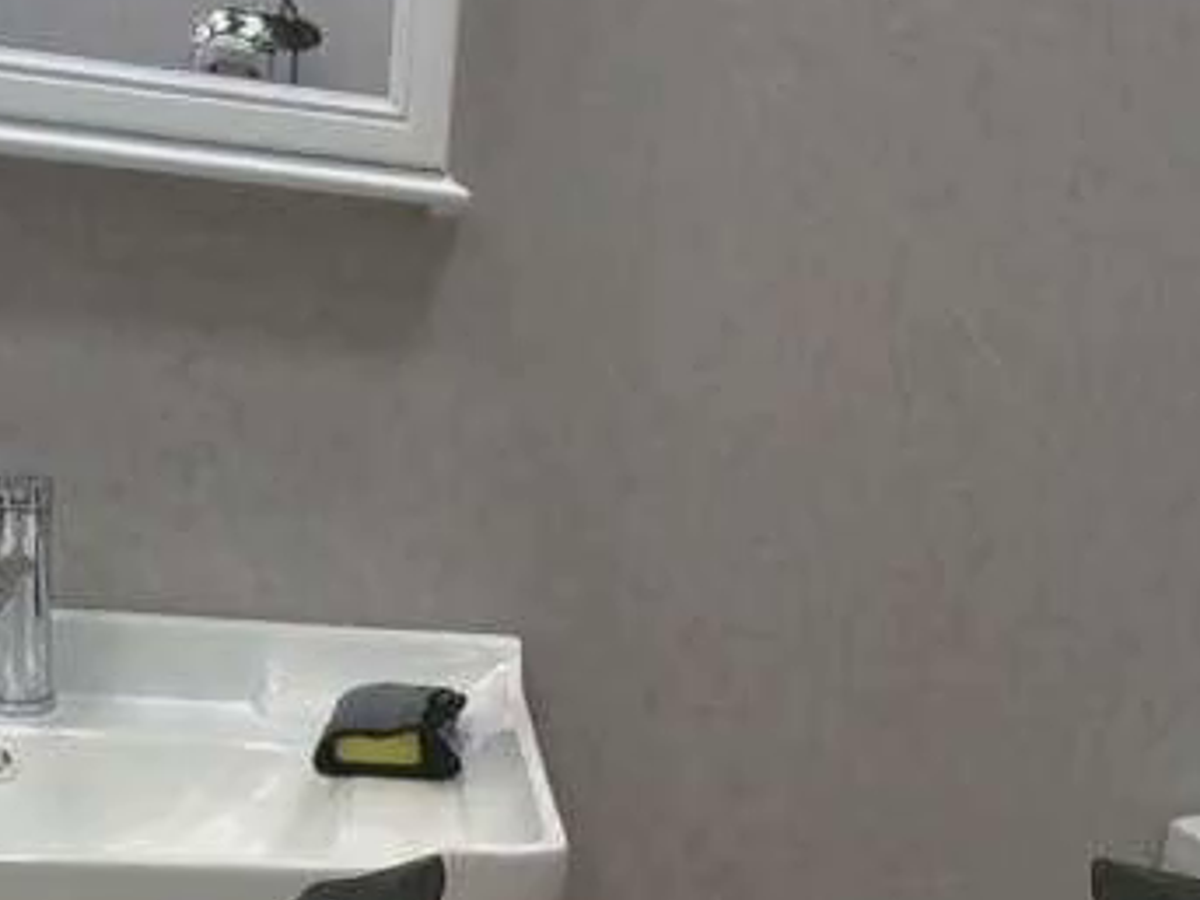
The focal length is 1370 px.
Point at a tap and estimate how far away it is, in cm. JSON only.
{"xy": [8, 593], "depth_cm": 99.8}
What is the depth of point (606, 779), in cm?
127.4
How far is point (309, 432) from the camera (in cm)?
117.1
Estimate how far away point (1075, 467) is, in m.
1.314
